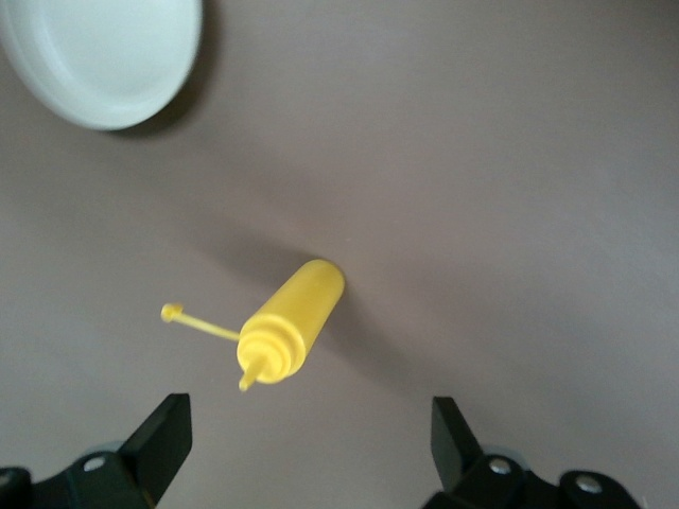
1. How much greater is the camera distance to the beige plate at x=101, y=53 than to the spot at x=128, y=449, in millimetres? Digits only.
271
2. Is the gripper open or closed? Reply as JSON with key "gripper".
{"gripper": "open"}
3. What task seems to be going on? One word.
Grasping
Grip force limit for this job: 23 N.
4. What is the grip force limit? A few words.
23 N
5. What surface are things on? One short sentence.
They are on a plain, smooth grey surface.
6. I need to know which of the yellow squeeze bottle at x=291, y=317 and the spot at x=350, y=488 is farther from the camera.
spot at x=350, y=488
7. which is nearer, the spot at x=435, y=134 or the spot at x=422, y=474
spot at x=435, y=134
